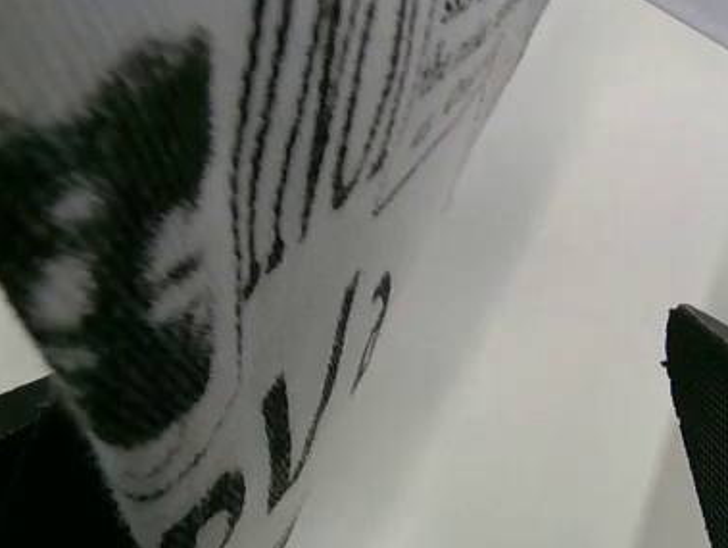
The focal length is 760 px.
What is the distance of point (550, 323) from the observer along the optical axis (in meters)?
0.40

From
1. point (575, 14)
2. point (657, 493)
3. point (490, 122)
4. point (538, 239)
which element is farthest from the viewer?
point (575, 14)

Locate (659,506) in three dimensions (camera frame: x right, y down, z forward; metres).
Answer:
(0.145, 0.114, 0.362)

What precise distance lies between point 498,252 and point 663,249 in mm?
109

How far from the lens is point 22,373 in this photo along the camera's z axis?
13.42 inches

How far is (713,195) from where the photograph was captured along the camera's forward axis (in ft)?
1.54

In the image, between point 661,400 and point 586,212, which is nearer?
point 661,400

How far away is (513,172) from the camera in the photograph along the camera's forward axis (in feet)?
1.46

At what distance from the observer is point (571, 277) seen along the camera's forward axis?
1.367 feet

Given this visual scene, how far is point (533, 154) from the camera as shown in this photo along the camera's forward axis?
0.46 meters

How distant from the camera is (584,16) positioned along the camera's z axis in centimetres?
52.8

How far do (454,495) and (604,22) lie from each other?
1.203ft

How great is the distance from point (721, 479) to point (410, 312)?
274mm

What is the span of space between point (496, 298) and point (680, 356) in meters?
0.27

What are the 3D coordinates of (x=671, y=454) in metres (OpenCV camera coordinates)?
(0.157, 0.093, 0.376)

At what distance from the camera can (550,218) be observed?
1.421ft

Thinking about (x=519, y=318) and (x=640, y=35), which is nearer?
(x=519, y=318)

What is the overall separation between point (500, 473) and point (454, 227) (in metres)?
0.14

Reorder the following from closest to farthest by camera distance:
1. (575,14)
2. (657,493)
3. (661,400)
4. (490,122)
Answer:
(657,493), (661,400), (490,122), (575,14)

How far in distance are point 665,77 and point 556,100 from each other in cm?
10.1

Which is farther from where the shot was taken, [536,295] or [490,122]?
[490,122]

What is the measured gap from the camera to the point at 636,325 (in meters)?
0.41

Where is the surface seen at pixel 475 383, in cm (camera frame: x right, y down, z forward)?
(5.6, 5.4, 37.5)
